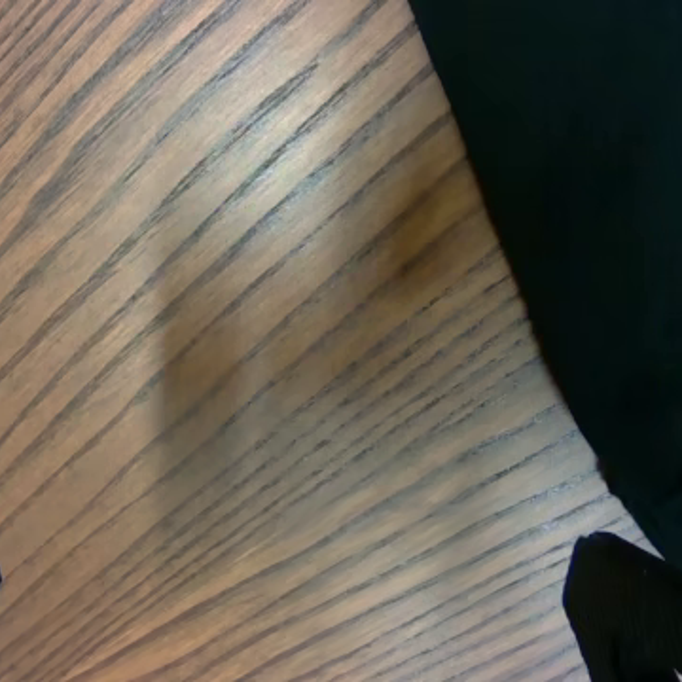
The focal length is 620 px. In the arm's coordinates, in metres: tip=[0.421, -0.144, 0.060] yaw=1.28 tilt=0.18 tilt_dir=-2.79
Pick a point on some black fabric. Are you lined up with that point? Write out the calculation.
Black fabric: pixel (675, 122)
Going straight down, the gripper lands at: (309, 401)
Offset right in the image ≈ 0.076 m
Offset up in the image ≈ 0.068 m
Image right, in the arm's axes = (cos(yaw), sin(yaw)) = (cos(1.28), sin(1.28)) = (0.287, 0.958)
Image up, in the arm's axes = (-sin(yaw), cos(yaw)) = (-0.958, 0.287)
Move = offset right × image right + offset up × image up = 0.076 × (0.287, 0.958) + 0.068 × (-0.958, 0.287) = (-0.043, 0.092) m
New position = tip + move = (0.421, -0.144) + (-0.043, 0.092) = (0.378, -0.052) m
Length of the move = √((-0.043)² + 0.092²) = 0.102 m
Lined up (within 0.02 m)? 0.102 ≥ 0.02, so no
